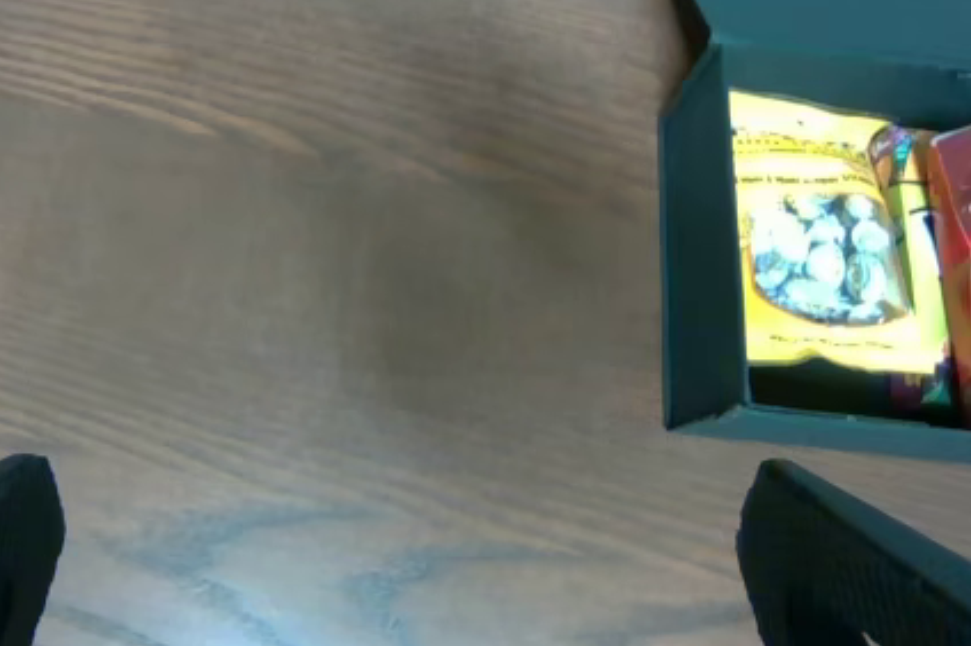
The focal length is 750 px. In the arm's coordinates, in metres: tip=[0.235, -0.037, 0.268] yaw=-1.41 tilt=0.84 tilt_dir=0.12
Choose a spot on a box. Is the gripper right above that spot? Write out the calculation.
Box: pixel (843, 14)
Going straight down, the gripper lands at: (365, 528)
Gap right in the picture: about 0.252 m
Gap up in the picture: about 0.258 m
Picture right, in the arm's axes = (cos(yaw), sin(yaw)) = (cos(-1.41), sin(-1.41)) = (0.160, -0.987)
Picture up, in the arm's axes = (-sin(yaw), cos(yaw)) = (0.987, 0.160)
Move = gap right * picture right + gap up * picture up = 0.252 * (0.160, -0.987) + 0.258 * (0.987, 0.160) = (0.295, -0.207) m
New position = tip + move = (0.235, -0.037) + (0.295, -0.207) = (0.530, -0.244) m
Length of the move = sqrt(0.295^2 + (-0.207)^2) = 0.360 m
Lined up (within 0.02 m)? 0.360 >= 0.02, so no
